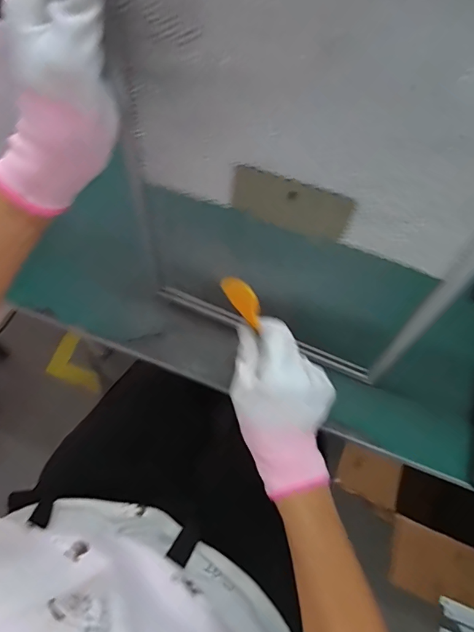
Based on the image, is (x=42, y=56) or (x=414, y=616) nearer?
(x=42, y=56)

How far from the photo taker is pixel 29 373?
3.802 ft

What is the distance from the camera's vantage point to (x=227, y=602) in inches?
17.27

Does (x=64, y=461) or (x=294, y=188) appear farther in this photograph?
(x=64, y=461)

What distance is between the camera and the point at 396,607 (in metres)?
0.838

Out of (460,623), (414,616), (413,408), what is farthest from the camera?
(414,616)

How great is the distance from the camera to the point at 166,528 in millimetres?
502

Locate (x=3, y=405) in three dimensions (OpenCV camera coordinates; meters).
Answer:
(-0.619, 0.235, 1.143)

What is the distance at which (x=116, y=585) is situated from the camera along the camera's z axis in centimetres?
28.7

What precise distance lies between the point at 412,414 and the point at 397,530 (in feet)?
1.824

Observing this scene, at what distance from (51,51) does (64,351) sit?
3.478 ft

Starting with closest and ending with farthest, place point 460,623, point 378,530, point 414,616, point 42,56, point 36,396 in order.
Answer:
1. point 42,56
2. point 460,623
3. point 414,616
4. point 378,530
5. point 36,396

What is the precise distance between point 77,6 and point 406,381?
0.442m

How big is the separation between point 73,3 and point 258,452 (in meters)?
0.337

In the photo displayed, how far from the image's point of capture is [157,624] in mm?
273

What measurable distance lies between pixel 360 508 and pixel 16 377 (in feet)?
3.009

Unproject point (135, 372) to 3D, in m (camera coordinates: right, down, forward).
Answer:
(-0.155, 0.086, 0.666)

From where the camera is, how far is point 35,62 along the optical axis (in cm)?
21.6

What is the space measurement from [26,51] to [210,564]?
476mm

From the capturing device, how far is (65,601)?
24.3cm

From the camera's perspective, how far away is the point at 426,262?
30.2cm

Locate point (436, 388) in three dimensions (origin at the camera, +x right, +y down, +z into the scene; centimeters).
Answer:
(20.9, 7.5, 46.3)
